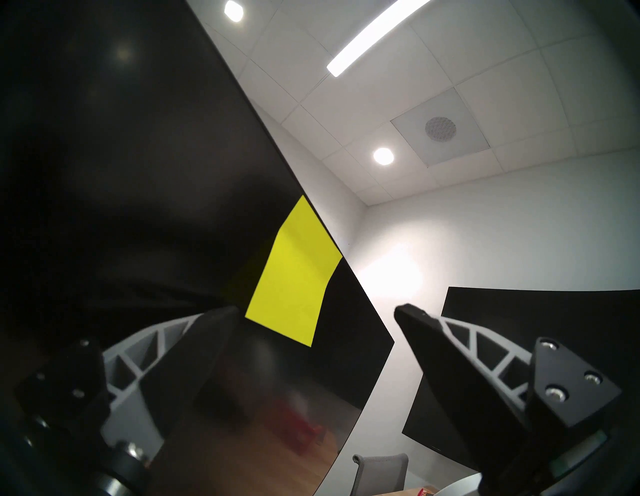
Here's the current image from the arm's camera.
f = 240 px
In the real scene, the spot at pixel (325,105) and the spot at pixel (451,248) are separated by 166 cm, point to point.
The range from the camera to the spot at pixel (312,200) is 279 cm.
In camera coordinates, the spot at pixel (390,149) has a depth of 226 cm.
From the camera's viewpoint, the closer of the spot at pixel (350,59) and the spot at pixel (451,248) is the spot at pixel (350,59).
The depth of the spot at pixel (325,105) is 213 cm.
